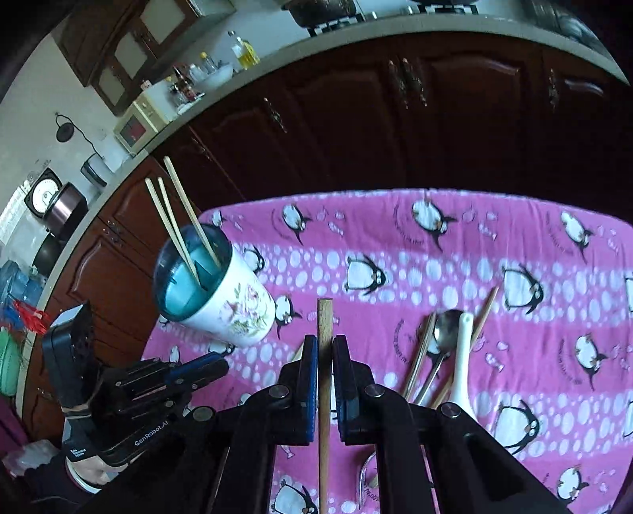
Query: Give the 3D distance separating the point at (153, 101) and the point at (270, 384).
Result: 147.8 centimetres.
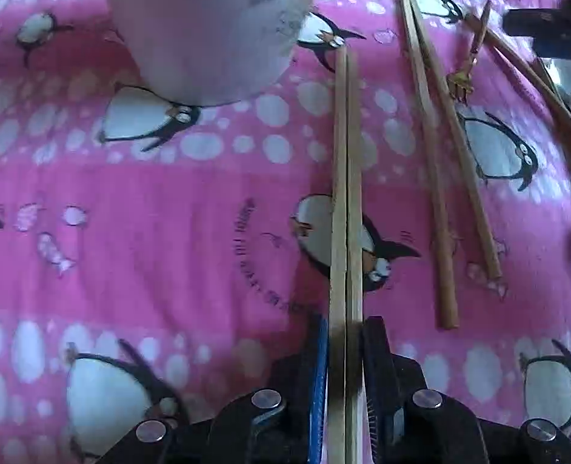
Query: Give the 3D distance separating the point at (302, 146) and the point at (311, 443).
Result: 13.5 centimetres.
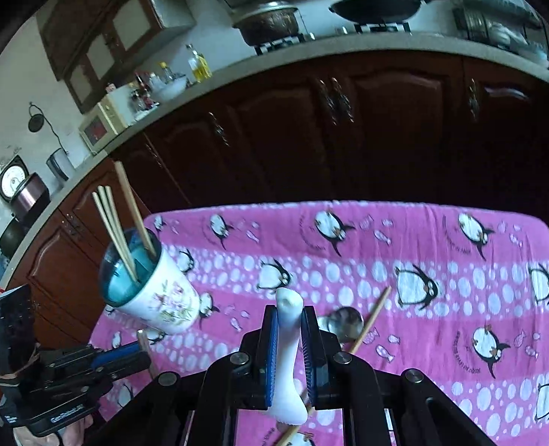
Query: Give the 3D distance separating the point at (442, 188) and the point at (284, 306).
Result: 81.4 centimetres.
